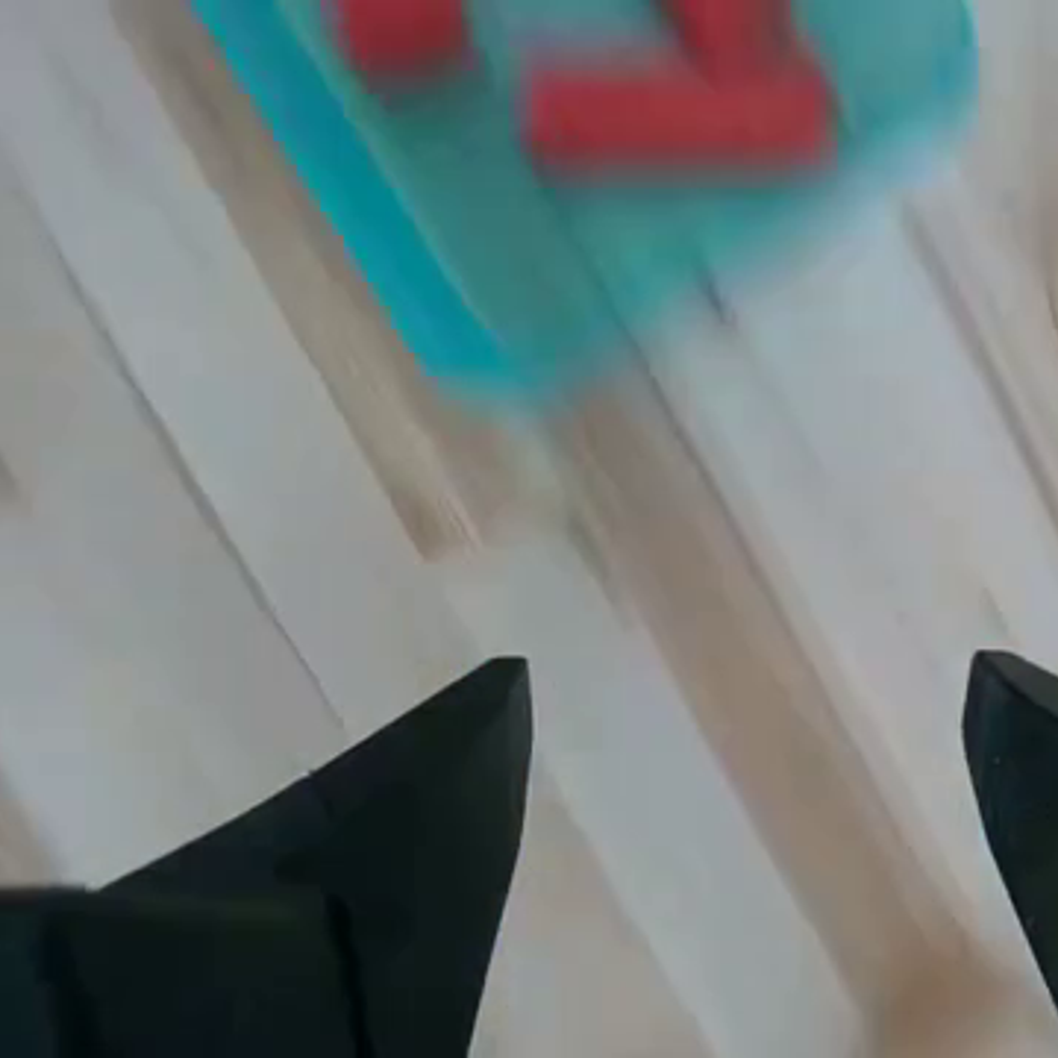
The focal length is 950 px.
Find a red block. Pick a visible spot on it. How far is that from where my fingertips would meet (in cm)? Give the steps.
Where the fingertips would meet: at (758, 695), depth: about 10.9 cm
Red block: at (653, 116), depth: about 22.9 cm
Forward = object depth - fingertip depth = 22.9 - 10.9 = 12.0 cm
Right of the fingertips: about -1.4 cm
Down from the fingertips: about -12.0 cm
Straight-line distance = sqrt(forward^2 + right^2 + down^2) = sqrt(12.0^2 + (-1.4)^2 + (-12.0)^2) = 17.0 cm
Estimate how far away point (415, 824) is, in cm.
6.9
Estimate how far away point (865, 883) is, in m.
0.27
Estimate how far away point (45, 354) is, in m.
0.25
